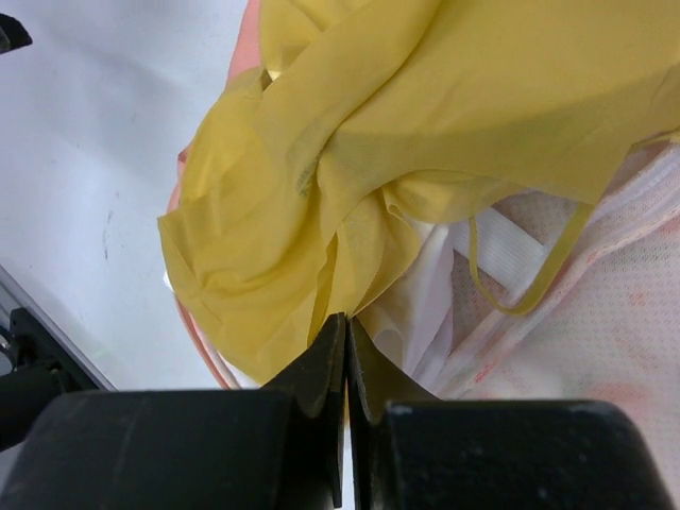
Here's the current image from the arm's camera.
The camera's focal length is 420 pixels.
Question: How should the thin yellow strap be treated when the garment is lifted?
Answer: Keep it from snagging.

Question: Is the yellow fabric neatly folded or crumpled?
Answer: The yellow fabric is crumpled and loosely bunched.

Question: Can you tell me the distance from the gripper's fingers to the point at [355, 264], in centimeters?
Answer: 1.9

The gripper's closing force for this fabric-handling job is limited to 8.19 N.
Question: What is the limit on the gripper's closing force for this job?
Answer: 8.19 N

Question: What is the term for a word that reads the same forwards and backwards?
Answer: Such a word is called a palindrome.

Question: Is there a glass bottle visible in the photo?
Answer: No, there is no glass bottle visible in the photo.

